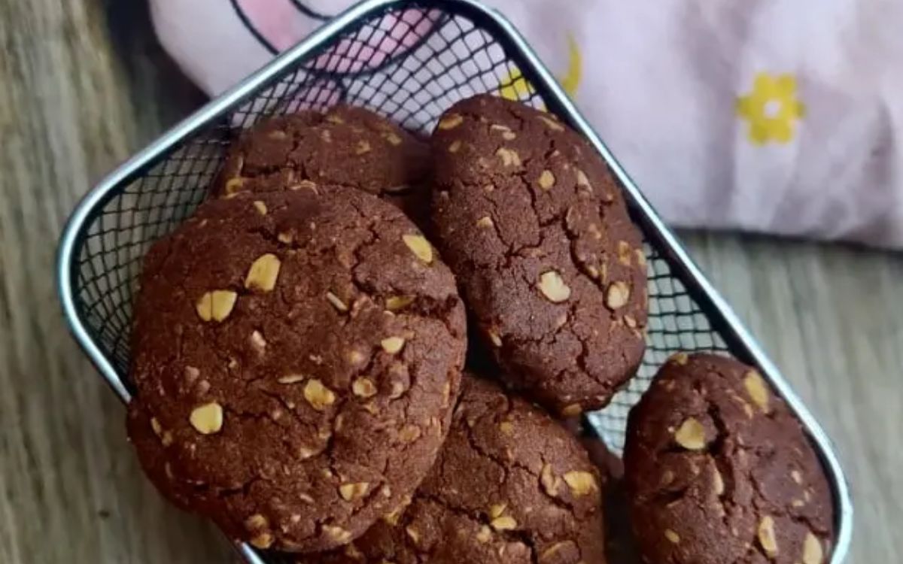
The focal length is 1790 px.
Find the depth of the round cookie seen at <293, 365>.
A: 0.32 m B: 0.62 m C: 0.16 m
A
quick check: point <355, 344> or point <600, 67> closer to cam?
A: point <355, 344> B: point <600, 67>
A
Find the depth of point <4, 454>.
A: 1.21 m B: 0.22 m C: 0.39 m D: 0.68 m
C
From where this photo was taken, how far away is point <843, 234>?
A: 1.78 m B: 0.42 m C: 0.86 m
B
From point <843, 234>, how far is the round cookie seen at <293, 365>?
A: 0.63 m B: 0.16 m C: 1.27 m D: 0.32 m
B
